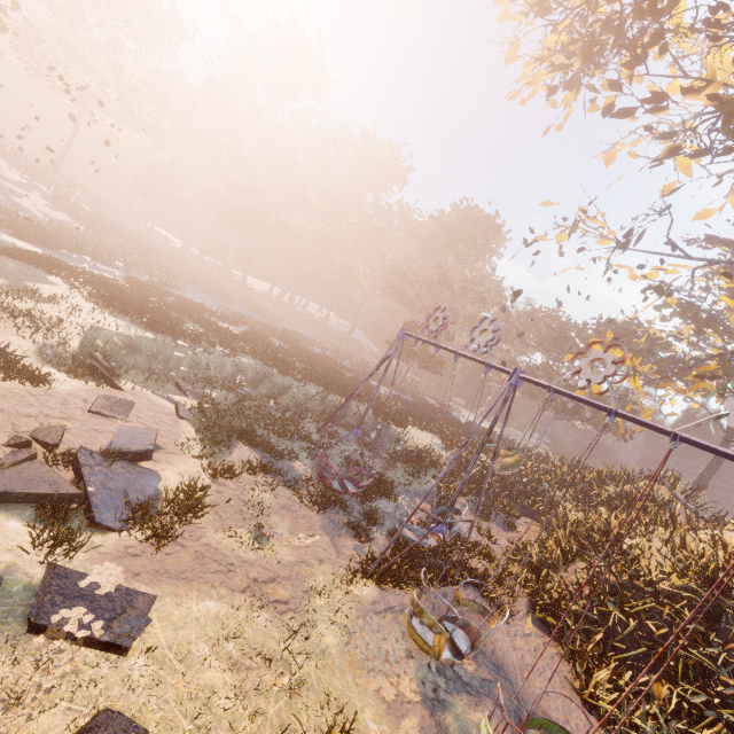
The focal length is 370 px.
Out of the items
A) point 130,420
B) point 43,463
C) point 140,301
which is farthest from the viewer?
point 140,301

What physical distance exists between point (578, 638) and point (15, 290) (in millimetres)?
23957

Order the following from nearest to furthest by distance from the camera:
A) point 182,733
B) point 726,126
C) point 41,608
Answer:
1. point 182,733
2. point 41,608
3. point 726,126

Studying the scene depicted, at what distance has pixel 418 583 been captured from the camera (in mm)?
9578

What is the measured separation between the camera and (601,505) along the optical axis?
1948cm

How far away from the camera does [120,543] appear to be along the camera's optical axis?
6785 millimetres

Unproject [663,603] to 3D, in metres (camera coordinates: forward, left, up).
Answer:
(10.14, -8.19, -6.54)

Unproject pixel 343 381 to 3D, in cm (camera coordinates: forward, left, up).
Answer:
(2764, 177, -108)

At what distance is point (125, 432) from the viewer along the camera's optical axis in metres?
10.3

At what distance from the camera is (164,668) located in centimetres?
514

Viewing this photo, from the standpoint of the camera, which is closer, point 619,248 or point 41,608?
point 41,608

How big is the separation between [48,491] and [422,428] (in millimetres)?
21160

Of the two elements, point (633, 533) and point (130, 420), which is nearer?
point (130, 420)

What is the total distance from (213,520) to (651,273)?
916 inches

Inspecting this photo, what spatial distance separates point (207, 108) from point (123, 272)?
117ft

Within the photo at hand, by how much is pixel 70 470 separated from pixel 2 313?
354 inches

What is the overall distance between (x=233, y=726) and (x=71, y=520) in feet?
15.0

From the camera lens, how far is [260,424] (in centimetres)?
1536

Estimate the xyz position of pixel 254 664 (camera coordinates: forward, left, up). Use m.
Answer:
(5.75, 1.77, -4.66)

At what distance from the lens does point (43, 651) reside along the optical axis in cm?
465

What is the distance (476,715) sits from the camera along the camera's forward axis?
6.77m

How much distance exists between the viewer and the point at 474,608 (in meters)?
8.66

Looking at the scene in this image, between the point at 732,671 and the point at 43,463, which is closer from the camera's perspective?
the point at 43,463
